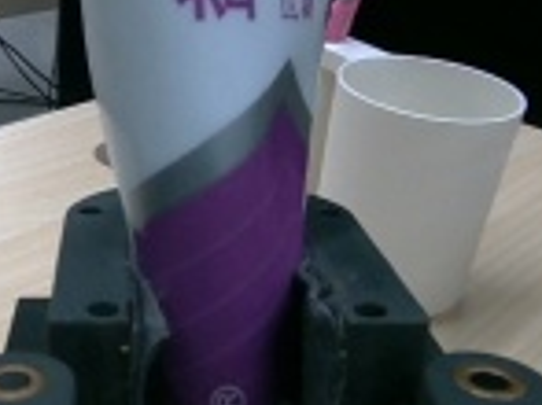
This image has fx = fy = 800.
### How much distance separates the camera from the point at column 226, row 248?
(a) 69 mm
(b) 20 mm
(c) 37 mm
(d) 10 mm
a

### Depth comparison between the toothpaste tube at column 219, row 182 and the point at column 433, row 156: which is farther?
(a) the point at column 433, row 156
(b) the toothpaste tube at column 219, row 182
a

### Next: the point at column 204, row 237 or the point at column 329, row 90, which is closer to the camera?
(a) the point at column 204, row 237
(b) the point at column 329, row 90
a

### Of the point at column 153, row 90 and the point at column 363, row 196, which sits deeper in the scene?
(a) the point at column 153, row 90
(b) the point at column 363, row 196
b

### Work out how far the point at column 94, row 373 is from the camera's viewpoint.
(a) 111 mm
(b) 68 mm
b

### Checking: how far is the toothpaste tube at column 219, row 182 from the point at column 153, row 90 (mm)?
10 mm.

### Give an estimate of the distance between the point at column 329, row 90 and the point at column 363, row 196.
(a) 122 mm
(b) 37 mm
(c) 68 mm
c

